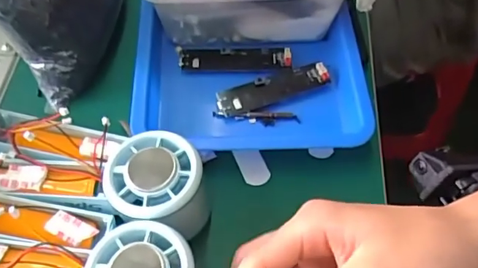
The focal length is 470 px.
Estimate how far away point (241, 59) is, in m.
0.387
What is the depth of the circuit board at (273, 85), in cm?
37.3
